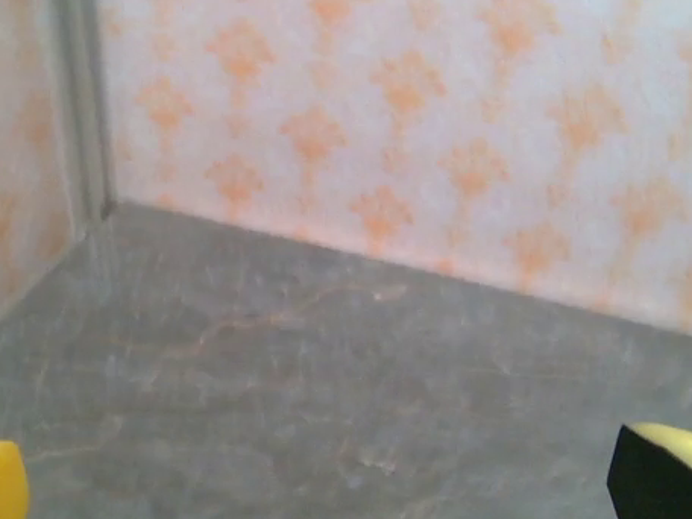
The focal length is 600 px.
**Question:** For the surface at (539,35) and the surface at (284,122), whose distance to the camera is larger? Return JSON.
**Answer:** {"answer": "surface at (284,122)"}

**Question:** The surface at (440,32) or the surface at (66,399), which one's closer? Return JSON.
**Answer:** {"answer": "surface at (66,399)"}

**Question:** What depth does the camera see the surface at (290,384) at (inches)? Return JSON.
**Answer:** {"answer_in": 16.6}

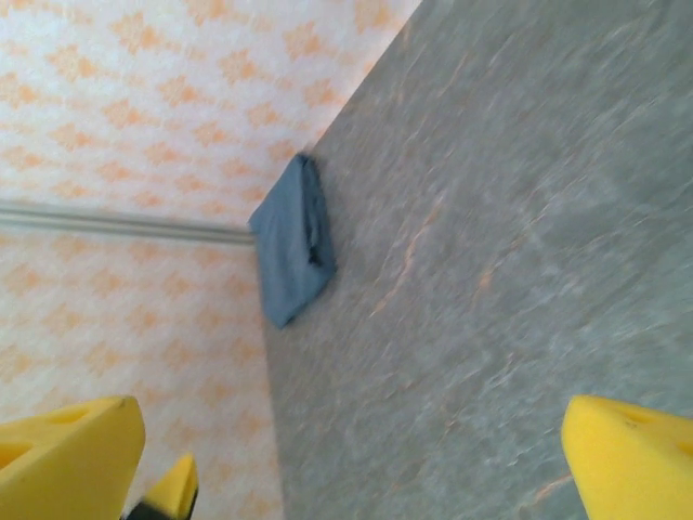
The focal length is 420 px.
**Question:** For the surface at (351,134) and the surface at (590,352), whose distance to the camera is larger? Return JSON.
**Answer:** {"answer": "surface at (351,134)"}

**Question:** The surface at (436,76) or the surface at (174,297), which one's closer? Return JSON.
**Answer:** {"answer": "surface at (436,76)"}

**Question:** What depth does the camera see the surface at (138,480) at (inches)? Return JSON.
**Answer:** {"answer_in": 26.7}

